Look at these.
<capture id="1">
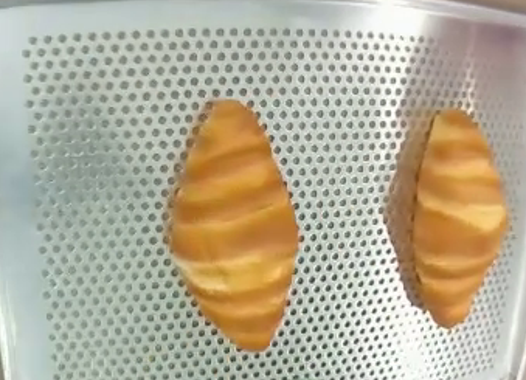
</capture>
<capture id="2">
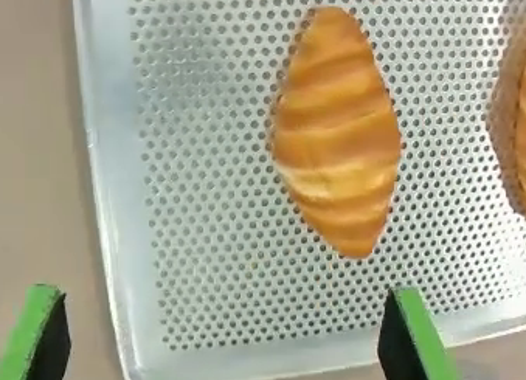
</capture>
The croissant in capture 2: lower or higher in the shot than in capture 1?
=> Higher
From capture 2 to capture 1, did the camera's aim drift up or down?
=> Up
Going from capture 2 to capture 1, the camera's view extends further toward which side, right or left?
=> Right
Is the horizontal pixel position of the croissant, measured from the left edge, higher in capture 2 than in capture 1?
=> Yes
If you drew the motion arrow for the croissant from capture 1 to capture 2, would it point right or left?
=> Right
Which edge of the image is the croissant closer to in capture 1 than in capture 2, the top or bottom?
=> Bottom
